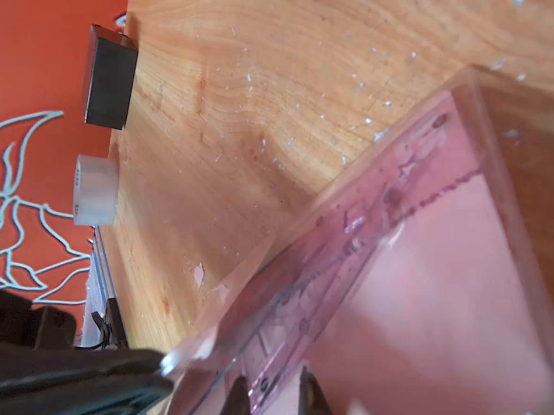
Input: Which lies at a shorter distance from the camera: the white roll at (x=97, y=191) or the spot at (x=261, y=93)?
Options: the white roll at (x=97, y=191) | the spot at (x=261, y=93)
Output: the spot at (x=261, y=93)
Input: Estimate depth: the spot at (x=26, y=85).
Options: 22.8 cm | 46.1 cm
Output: 46.1 cm
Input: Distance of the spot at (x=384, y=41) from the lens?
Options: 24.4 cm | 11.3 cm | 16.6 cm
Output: 11.3 cm
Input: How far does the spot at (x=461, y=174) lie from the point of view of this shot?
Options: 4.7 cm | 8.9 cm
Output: 8.9 cm
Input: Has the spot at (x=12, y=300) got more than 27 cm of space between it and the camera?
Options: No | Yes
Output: No
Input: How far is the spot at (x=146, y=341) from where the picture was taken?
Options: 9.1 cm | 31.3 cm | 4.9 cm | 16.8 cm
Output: 31.3 cm
